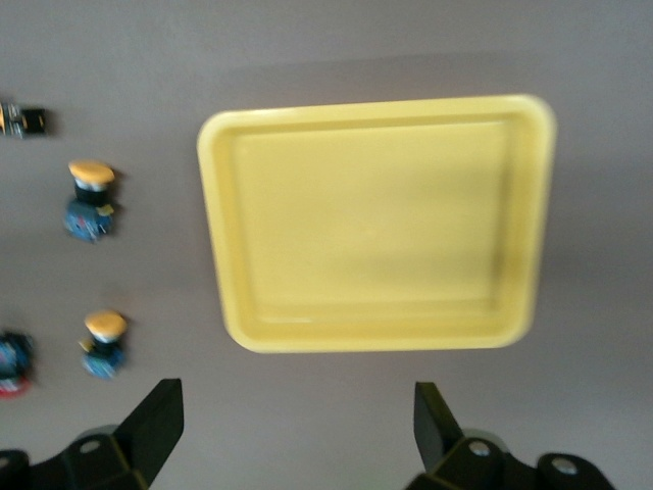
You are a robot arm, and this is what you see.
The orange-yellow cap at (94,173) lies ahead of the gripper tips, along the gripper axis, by 25.2 centimeters.
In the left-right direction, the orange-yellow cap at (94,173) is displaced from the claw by 22.6 centimeters left.
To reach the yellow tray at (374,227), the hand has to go right.
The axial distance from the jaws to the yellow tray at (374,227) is 27.1 centimeters.
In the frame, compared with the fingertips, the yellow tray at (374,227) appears higher.
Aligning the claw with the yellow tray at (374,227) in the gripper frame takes 6.3 centimeters right and 5.0 centimeters up.
